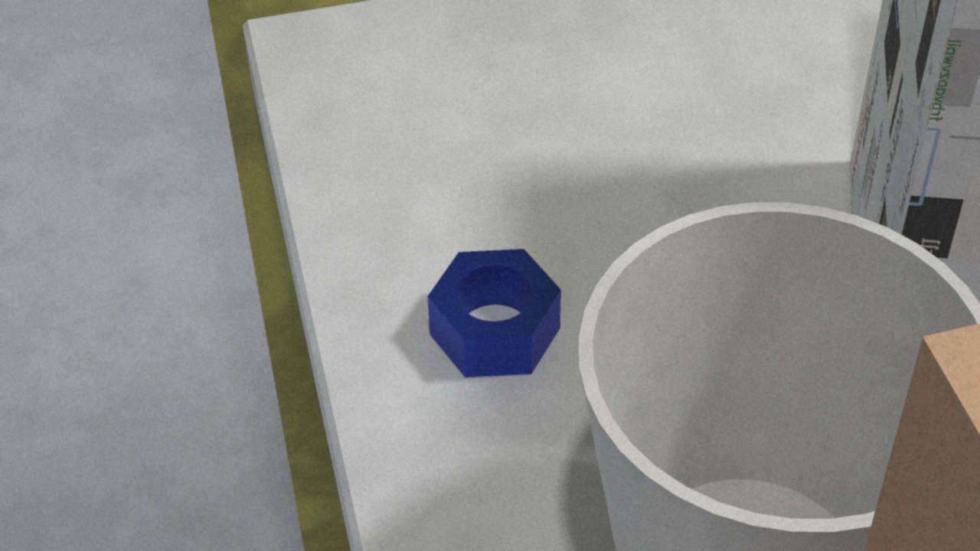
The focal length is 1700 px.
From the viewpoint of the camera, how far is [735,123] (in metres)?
0.537

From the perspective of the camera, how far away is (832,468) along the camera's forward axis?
0.427 m

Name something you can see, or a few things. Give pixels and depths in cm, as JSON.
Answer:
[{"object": "nut", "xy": [494, 287], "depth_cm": 48.2}]

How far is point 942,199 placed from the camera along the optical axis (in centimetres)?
39.9

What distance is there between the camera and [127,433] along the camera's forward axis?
148.1 centimetres

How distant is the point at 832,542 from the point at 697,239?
0.084 m

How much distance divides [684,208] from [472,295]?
2.97 inches

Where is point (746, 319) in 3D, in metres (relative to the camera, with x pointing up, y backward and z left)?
(-0.011, -0.407, -0.062)

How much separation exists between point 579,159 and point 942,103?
0.167 m

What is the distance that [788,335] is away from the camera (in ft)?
1.342

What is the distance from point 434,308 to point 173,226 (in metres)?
1.216

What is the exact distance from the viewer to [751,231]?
15.35 inches

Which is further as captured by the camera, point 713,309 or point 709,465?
point 709,465

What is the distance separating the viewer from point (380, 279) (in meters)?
0.495

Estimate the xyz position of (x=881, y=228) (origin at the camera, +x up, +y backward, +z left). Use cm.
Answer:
(1.1, -38.2, -8.8)

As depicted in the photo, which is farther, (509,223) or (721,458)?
(509,223)

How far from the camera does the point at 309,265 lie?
0.499 meters

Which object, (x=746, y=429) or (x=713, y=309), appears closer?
(x=713, y=309)
